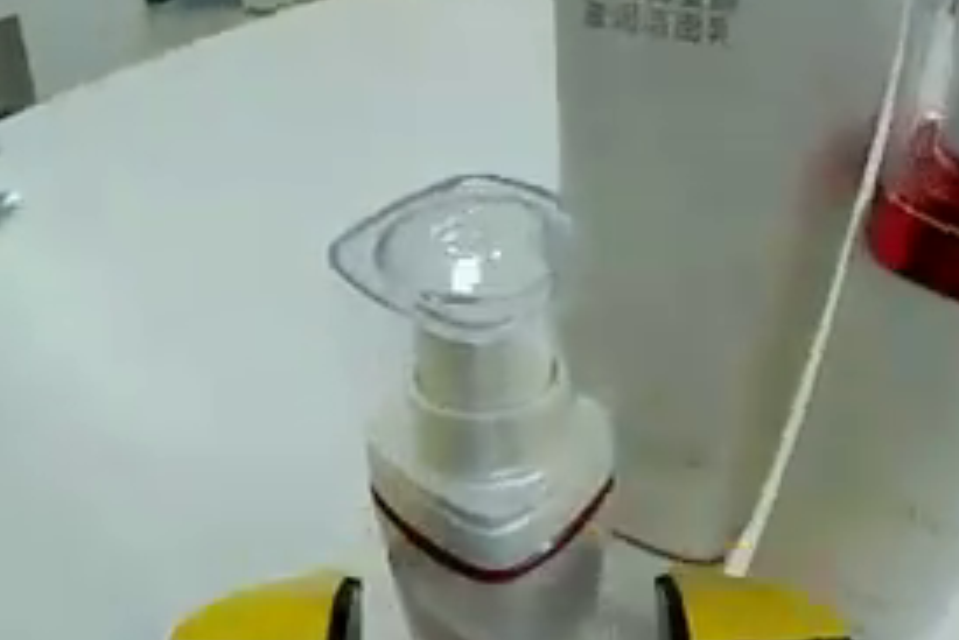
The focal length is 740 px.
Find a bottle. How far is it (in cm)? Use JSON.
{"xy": [488, 452], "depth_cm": 8.0}
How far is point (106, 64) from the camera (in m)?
1.800
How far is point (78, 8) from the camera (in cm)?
166.3
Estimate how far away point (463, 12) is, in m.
0.635
